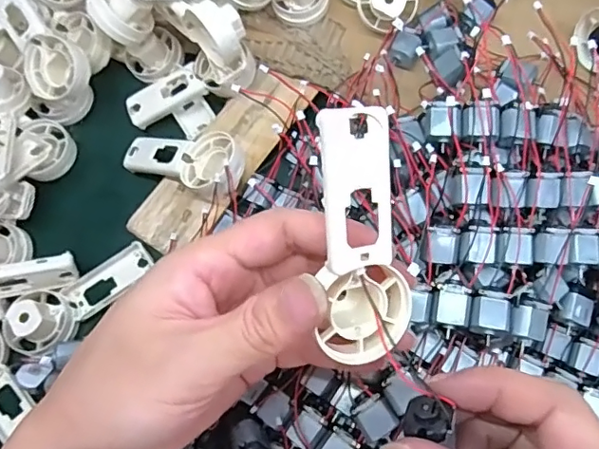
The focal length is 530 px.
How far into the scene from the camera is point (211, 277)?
20.8 centimetres

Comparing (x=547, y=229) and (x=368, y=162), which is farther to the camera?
(x=547, y=229)

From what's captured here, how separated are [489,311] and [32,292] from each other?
27.4 cm

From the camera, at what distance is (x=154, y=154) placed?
0.364 meters

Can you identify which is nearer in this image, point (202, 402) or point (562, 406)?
point (562, 406)

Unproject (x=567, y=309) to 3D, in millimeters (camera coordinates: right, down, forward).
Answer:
(150, 48, 282)

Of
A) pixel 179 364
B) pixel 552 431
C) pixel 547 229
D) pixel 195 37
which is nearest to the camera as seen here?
pixel 552 431

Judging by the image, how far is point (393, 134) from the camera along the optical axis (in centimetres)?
28.9

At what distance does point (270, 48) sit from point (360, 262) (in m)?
0.240

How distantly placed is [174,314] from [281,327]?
43 mm

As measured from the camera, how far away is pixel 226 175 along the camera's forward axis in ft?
1.054

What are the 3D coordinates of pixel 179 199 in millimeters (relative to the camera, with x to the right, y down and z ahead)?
(-77, -16, 359)

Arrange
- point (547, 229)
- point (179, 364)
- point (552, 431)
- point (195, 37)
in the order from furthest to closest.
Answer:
point (195, 37), point (547, 229), point (179, 364), point (552, 431)

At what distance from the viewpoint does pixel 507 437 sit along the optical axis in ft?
0.641

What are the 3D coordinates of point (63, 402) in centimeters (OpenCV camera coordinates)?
(-8.6, 6.5, 20.5)

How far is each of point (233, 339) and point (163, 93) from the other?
245mm

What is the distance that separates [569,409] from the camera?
16.2 cm

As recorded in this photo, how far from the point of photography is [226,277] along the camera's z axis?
8.29 inches

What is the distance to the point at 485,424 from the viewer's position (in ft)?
0.641

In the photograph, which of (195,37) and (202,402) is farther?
(195,37)

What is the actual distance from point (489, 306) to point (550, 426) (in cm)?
10.0

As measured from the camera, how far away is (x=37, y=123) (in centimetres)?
38.4

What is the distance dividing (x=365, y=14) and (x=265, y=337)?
256mm
